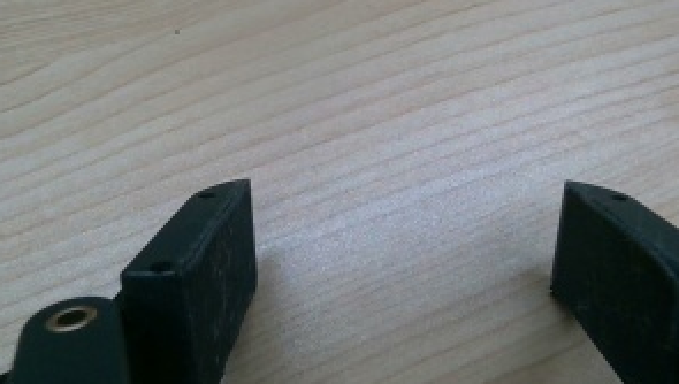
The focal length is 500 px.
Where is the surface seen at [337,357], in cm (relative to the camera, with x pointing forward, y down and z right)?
(9.9, 3.3, 0.0)

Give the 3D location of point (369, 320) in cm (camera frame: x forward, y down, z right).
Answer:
(10.2, 2.6, 0.6)

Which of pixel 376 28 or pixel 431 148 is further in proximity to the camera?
pixel 376 28

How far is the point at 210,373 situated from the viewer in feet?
0.242

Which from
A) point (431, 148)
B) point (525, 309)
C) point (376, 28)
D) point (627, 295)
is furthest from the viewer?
point (376, 28)

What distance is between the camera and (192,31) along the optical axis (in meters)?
0.145

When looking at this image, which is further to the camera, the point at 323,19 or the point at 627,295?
the point at 323,19

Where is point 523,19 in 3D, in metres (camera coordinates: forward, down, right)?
(0.144, -0.051, 0.054)

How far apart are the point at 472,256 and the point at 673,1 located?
0.358 feet

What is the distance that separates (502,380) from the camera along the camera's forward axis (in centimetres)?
9.6

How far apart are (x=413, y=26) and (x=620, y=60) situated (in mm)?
58

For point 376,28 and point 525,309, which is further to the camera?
point 376,28

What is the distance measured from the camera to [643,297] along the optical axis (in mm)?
64

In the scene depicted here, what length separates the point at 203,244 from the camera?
73 millimetres

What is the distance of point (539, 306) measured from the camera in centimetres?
10.2

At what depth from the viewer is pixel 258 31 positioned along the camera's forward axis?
144mm

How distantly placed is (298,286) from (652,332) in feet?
0.216

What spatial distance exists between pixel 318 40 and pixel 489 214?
0.227 ft

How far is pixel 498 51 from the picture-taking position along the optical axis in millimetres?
138

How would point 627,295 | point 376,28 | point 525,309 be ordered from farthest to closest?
point 376,28 → point 525,309 → point 627,295

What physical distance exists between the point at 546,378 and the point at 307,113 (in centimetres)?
8.2

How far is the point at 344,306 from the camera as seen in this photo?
0.341 feet

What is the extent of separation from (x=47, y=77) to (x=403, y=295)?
11.2cm
